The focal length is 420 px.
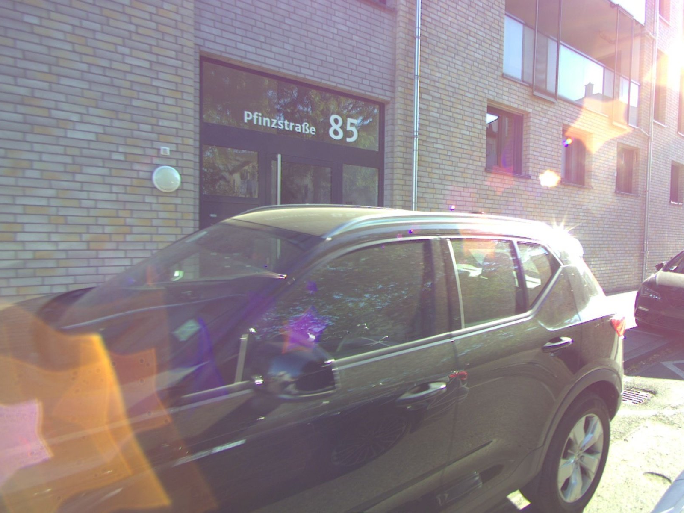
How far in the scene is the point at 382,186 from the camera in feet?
21.7

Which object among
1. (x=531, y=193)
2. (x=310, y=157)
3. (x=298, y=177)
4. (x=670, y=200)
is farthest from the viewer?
(x=670, y=200)

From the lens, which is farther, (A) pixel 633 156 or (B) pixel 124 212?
(A) pixel 633 156

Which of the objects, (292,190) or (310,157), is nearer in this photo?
(310,157)

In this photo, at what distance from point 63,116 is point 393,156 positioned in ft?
13.8

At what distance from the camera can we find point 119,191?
4.47 m

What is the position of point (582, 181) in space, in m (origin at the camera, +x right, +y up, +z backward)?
(5.71, 1.70, -9.80)

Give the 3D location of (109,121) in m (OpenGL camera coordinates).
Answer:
(-2.35, 1.31, -4.40)

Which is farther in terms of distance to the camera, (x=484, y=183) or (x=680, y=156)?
(x=680, y=156)

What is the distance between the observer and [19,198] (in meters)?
4.05

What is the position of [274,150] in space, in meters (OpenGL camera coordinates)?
(-0.88, 1.35, -5.62)

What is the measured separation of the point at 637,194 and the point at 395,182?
28.3 ft

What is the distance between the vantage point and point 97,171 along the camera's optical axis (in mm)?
4359

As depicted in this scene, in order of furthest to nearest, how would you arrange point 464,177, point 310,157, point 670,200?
point 670,200 → point 464,177 → point 310,157

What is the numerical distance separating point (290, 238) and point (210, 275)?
329 millimetres

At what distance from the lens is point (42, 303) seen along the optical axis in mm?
2031

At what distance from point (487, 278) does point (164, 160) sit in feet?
12.2

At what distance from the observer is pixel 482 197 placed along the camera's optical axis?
7.62m

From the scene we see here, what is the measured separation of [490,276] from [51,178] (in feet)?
13.4

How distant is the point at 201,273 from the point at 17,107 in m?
3.66

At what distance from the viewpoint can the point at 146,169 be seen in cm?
458

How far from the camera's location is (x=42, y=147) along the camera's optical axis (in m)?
4.12

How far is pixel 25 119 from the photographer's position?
4.01 m
